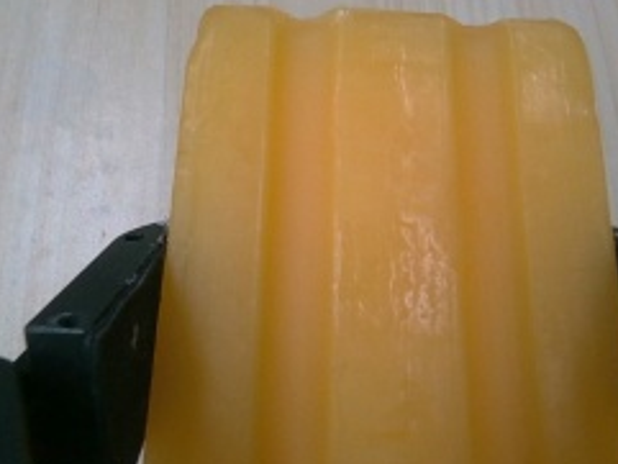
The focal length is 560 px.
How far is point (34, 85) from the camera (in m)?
0.19
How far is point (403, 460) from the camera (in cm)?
7.2
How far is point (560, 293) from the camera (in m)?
0.08
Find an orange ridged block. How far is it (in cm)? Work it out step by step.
Position in the image: (393, 370)
Endpoints: (167, 264), (614, 264)
Size in pixels = 614 - 167 = 447 px
Real size: about 6.5 cm
Depth = focal length * real size / size in pixels = 560 * 6.5 / 447 = 8.1 cm
